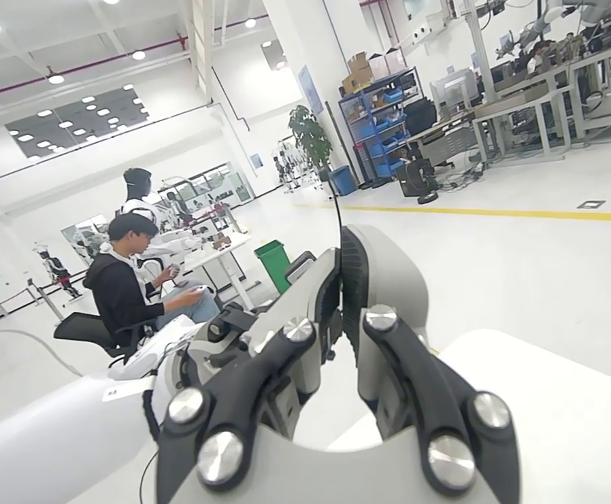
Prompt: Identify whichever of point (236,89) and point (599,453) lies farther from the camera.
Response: It's point (236,89).

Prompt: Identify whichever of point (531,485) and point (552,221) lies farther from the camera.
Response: It's point (552,221).

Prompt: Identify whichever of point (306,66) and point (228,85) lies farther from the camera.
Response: It's point (228,85).

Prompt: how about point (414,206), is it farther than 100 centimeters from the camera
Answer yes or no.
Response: Yes.

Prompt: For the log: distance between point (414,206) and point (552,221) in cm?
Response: That's roughly 166 centimeters.

